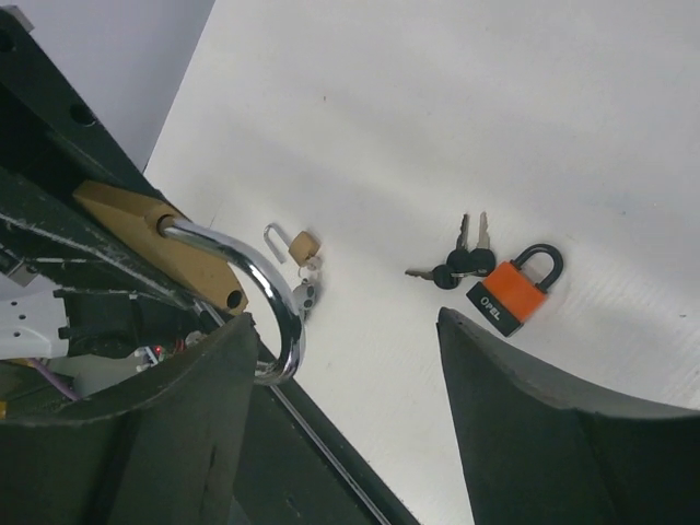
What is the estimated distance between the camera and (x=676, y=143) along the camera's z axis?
28.4cm

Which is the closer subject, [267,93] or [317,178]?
[317,178]

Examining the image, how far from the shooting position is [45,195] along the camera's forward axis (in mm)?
161

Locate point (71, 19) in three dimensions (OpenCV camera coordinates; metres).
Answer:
(-0.382, -0.340, 0.577)

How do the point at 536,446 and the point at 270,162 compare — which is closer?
the point at 536,446

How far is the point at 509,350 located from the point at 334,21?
18.76 inches

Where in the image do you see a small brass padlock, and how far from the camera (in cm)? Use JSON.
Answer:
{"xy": [298, 245], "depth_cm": 45.8}

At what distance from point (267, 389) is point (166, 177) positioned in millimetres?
369

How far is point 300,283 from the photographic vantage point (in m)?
0.466

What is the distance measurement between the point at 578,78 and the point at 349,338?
0.296 metres

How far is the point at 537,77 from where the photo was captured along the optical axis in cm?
34.0

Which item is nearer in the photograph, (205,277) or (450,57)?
(205,277)

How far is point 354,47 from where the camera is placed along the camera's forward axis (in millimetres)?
452

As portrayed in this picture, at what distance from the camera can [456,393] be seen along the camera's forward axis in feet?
0.408

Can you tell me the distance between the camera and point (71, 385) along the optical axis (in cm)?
74.7

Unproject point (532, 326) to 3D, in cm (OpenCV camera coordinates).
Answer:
(14.0, 4.5, 32.8)

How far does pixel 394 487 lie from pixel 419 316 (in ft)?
0.513

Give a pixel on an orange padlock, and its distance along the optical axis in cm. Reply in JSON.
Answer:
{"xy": [512, 290], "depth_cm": 32.0}

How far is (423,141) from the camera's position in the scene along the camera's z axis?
39.5cm
